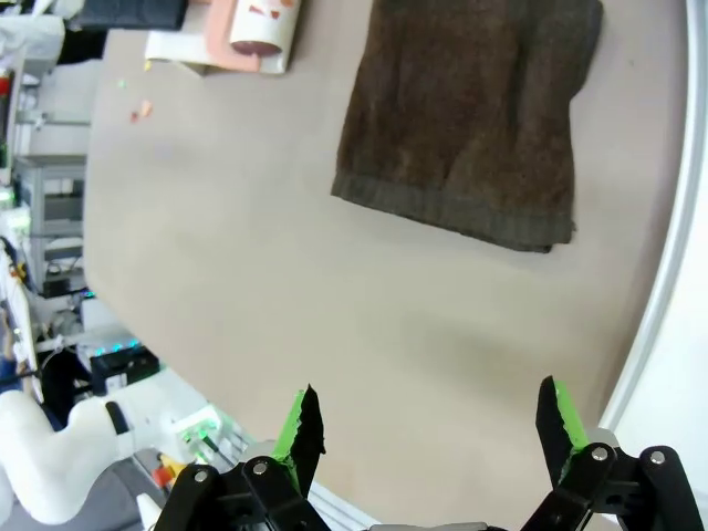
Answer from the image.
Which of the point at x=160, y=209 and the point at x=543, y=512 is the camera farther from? The point at x=160, y=209 is further.
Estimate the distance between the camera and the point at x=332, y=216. About 29.3 cm.
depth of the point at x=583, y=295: Approximately 20.1 cm.
